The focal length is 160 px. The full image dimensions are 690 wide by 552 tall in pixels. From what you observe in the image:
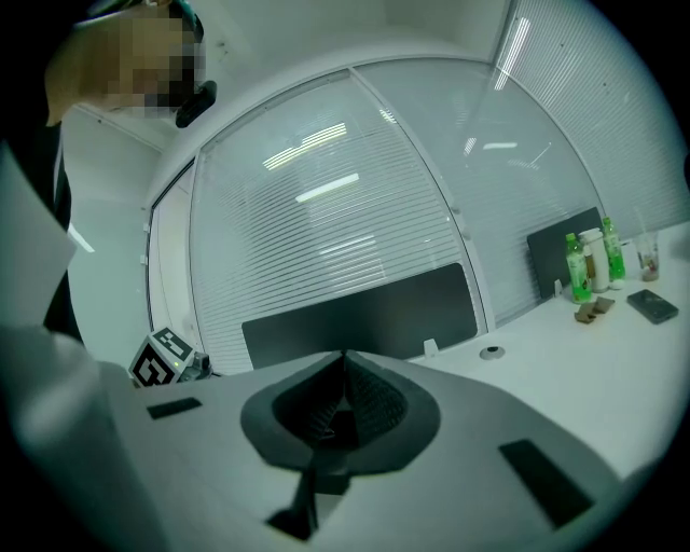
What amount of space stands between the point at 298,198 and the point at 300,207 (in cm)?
4.3

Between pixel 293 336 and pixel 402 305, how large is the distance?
1.204 feet

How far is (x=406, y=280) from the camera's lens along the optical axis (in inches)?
18.06

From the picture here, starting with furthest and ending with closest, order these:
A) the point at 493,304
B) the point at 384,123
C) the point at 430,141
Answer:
the point at 384,123
the point at 430,141
the point at 493,304

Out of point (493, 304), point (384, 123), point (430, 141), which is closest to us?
point (493, 304)

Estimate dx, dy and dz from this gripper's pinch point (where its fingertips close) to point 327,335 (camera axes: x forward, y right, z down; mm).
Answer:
(388, -43, 146)

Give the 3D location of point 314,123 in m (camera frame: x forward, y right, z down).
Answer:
(0.635, -0.143, -0.746)

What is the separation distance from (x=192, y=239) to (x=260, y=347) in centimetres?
77.0

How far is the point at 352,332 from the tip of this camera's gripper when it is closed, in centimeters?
39.6

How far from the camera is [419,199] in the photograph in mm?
498

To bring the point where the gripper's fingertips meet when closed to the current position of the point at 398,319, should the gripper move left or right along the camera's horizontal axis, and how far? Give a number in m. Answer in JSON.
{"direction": "right", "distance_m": 0.169}

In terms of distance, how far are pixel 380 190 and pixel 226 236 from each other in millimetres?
705

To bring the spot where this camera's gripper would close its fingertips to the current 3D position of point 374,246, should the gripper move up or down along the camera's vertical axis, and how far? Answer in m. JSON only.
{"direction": "up", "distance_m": 0.140}

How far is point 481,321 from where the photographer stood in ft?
1.343

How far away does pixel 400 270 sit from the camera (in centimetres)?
49.6

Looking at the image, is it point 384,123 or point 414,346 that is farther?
point 384,123

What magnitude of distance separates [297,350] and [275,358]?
101mm

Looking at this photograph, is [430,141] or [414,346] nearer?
[414,346]

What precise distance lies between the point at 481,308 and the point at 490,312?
0.036 metres

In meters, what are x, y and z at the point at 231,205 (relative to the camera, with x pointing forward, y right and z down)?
(0.687, -0.559, -0.339)

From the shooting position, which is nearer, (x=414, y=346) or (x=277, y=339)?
(x=414, y=346)

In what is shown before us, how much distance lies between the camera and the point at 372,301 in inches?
18.69

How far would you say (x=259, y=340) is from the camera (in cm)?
54.4

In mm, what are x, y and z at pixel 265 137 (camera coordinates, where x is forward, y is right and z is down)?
(698, -429, -755)

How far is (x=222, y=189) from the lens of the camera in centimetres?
72.2

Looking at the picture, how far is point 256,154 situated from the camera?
69.3cm

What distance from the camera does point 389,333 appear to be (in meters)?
0.457
